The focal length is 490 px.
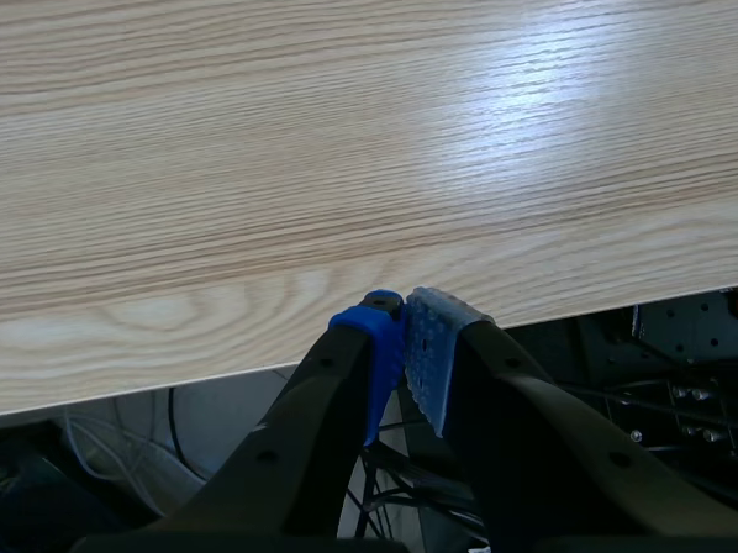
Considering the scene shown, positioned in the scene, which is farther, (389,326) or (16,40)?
(16,40)

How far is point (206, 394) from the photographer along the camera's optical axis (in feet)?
2.92

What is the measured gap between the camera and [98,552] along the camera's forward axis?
0.141 ft

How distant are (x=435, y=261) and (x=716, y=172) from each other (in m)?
0.12

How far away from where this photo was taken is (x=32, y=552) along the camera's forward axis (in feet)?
2.39

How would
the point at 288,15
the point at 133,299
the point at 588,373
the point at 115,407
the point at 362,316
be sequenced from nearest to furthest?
the point at 362,316 → the point at 133,299 → the point at 288,15 → the point at 588,373 → the point at 115,407

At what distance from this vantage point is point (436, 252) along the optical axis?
19.3 centimetres

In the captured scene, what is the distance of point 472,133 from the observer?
20.2 cm

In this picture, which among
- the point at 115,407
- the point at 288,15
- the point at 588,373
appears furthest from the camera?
the point at 115,407

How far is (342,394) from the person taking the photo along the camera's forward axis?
85 millimetres

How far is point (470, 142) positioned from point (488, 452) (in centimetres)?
14.3

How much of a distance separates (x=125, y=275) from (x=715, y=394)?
16.05 inches

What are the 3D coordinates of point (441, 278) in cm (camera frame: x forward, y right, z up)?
(19.1, 2.8, -0.1)

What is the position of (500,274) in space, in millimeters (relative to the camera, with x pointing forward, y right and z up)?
(191, 52, 1)

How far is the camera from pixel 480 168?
199 millimetres

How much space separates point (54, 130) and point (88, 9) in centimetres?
5.6

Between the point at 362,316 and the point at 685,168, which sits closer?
the point at 362,316

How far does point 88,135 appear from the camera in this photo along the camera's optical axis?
0.20 metres

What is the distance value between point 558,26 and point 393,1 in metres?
0.07

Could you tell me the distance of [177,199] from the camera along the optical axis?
0.642 feet

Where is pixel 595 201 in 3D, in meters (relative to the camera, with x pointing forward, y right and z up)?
(0.197, 0.092, 0.030)

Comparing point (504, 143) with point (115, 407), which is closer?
point (504, 143)

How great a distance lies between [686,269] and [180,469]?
2.927ft
